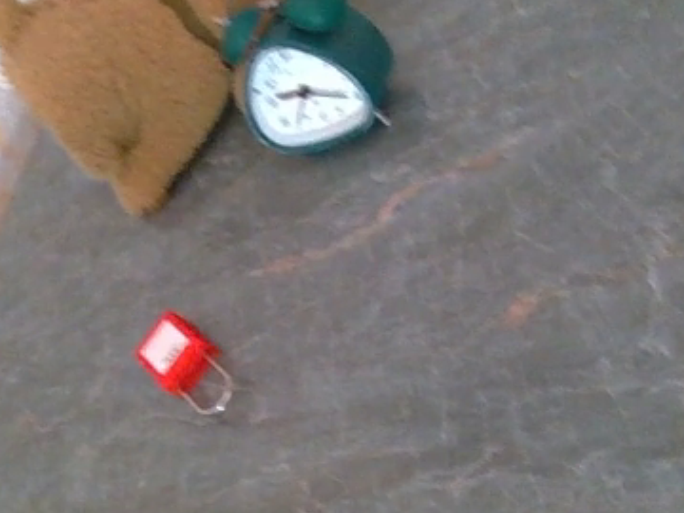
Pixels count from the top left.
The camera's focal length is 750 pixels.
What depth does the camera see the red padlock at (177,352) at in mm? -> About 460mm.
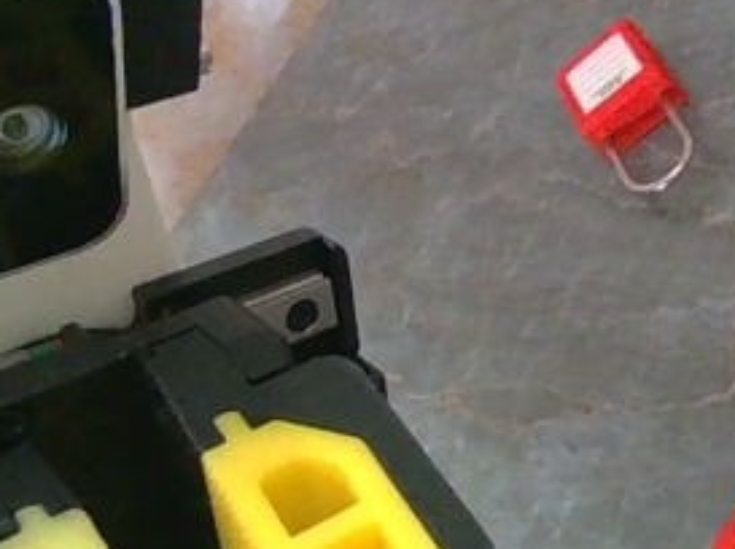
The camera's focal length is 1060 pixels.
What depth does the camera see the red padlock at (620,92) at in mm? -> About 398mm.
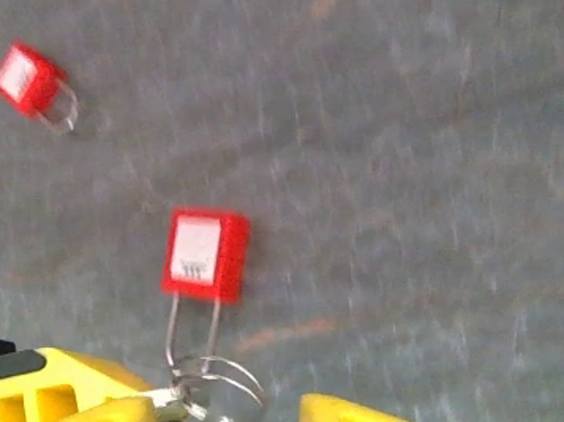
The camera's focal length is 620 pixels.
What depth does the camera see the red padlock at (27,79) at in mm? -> About 423mm.
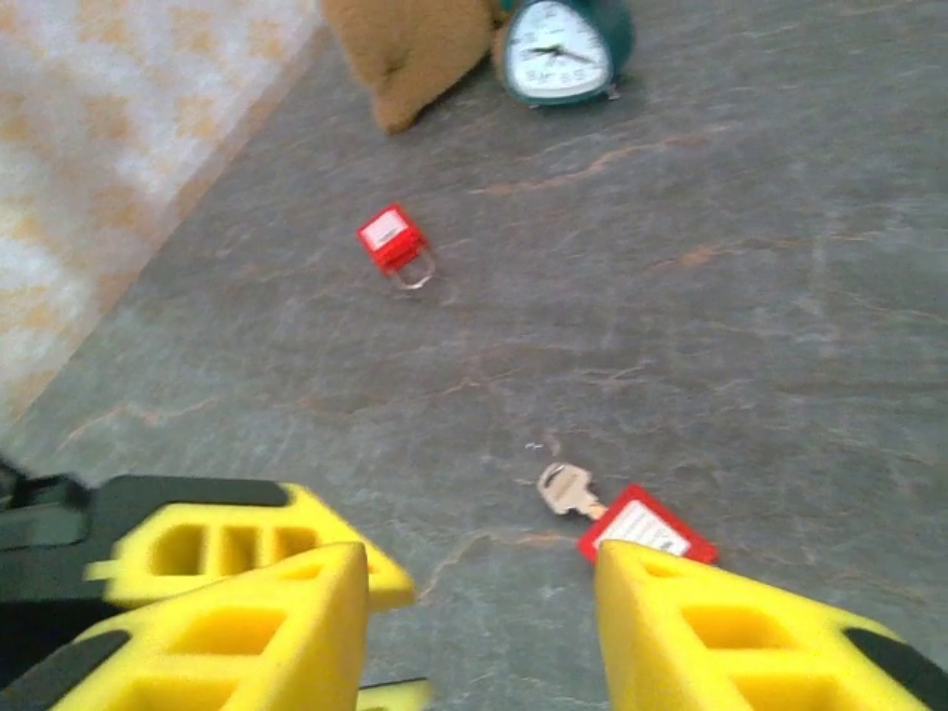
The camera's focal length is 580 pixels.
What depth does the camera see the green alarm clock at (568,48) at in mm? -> About 408mm.
